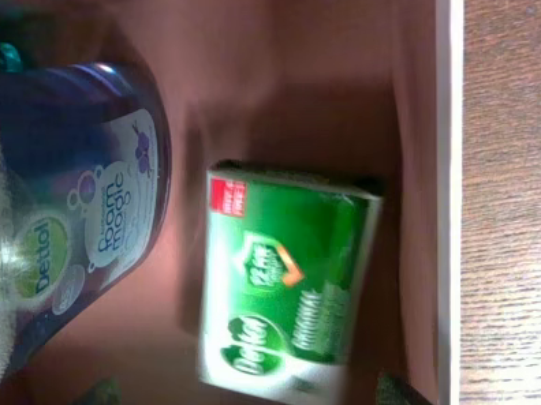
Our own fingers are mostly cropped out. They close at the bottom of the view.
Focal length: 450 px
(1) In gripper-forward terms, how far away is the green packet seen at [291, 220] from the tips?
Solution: around 0.06 metres
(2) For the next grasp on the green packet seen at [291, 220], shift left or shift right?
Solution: right
